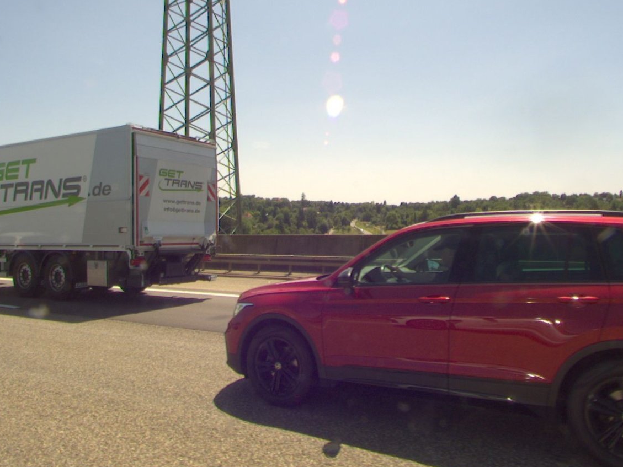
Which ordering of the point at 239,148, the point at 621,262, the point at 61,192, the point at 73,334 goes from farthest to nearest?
the point at 239,148 → the point at 61,192 → the point at 73,334 → the point at 621,262

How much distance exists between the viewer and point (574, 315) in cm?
352

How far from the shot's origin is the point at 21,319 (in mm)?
9739

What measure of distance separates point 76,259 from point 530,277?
10971mm

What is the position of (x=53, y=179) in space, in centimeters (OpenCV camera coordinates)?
(-593, -119, 1241)

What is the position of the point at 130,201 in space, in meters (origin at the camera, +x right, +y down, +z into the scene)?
(-3.66, -0.63, 10.95)

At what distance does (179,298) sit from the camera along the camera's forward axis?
42.1 ft

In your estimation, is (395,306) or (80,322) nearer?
(395,306)

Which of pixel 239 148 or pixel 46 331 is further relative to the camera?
pixel 239 148

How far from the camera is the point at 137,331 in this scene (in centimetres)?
855

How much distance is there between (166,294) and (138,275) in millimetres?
2418

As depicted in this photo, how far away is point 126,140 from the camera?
10.7 metres

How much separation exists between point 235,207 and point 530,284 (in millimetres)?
53991

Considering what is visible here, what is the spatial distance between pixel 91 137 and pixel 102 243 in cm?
224

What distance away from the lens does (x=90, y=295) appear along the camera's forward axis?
1348 centimetres

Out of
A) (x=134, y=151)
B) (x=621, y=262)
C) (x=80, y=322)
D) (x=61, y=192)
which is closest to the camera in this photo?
(x=621, y=262)

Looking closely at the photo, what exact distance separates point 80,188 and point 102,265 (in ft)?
5.77

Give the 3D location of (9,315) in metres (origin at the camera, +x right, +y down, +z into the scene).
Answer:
(-5.72, 1.49, 10.25)

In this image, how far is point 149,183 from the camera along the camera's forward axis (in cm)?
1118

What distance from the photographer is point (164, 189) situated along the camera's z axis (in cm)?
1176

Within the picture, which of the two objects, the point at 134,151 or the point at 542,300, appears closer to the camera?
the point at 542,300

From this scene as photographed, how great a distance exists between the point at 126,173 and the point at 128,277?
7.44ft

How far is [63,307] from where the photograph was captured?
1124 cm
